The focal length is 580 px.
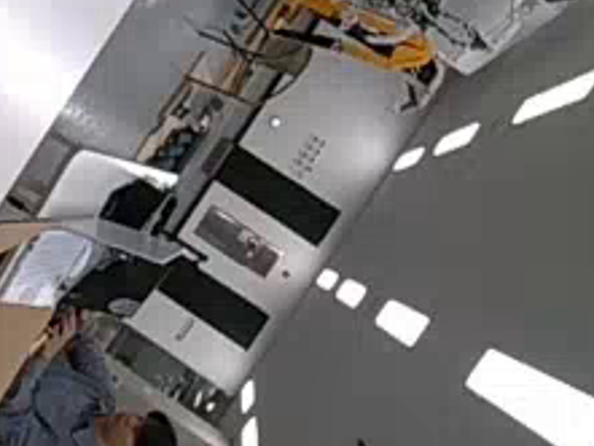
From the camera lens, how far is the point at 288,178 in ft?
35.276

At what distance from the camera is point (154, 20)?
10.342 feet

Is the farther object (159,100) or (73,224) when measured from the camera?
(159,100)

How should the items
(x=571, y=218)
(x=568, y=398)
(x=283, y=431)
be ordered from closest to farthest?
(x=568, y=398), (x=571, y=218), (x=283, y=431)

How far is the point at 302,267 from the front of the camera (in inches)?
421.39

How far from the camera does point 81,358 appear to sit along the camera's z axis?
1960 mm

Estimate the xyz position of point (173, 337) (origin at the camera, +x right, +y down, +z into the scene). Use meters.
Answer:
(-2.309, 2.132, 10.556)

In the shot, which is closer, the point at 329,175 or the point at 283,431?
the point at 283,431

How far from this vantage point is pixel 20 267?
1.012m

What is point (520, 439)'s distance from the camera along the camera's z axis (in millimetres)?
3001

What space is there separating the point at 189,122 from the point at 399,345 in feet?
8.748

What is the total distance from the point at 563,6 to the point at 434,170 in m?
2.260

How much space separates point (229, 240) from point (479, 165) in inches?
211.31

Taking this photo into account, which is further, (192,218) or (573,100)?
(192,218)

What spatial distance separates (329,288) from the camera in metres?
9.129

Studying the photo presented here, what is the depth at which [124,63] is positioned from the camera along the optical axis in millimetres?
3137

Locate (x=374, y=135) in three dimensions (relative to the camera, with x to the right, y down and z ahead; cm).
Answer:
(131.1, -154.0, 1077.4)

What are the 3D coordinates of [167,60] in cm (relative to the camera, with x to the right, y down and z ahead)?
(-85.1, -106.8, 375.8)

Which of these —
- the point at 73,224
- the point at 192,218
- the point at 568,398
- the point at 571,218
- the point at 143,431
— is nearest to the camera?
the point at 73,224

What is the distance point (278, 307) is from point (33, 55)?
33.949ft

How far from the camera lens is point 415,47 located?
20.064ft

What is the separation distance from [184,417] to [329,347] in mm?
2552

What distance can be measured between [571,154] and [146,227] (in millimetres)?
3934
